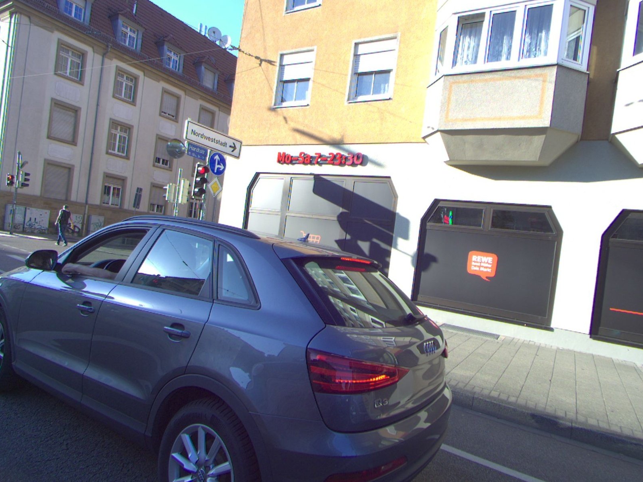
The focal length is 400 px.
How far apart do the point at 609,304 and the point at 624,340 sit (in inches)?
27.2

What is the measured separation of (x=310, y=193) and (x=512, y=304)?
5.87m

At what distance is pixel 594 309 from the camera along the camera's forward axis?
757cm

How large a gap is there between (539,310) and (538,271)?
0.79 metres

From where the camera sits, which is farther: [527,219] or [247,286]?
[527,219]

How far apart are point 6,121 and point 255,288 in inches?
1000

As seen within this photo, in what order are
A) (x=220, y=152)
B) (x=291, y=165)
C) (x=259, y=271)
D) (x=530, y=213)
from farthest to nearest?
(x=291, y=165) > (x=220, y=152) > (x=530, y=213) > (x=259, y=271)

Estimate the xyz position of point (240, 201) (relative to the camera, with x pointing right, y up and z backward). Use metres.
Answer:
(-2.54, 1.17, -12.52)

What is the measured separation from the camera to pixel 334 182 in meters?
10.9

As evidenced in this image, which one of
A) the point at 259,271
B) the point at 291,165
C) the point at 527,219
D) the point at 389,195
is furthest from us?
the point at 291,165

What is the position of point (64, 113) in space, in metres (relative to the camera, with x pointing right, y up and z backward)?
(-15.13, 7.23, -24.12)

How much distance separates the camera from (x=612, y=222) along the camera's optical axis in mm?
7477

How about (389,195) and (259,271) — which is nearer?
(259,271)

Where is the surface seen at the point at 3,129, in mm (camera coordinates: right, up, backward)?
(-16820, 5689, -21746)

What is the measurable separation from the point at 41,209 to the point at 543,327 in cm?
2594

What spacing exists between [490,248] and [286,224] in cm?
558

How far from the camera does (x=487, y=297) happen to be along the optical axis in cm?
862

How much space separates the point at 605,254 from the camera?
7571 mm

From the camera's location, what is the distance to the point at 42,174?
23289 mm

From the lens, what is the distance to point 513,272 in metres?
8.38

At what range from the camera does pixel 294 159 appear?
11.5 m

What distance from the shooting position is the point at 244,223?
12443 mm

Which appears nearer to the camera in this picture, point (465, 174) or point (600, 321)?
point (600, 321)
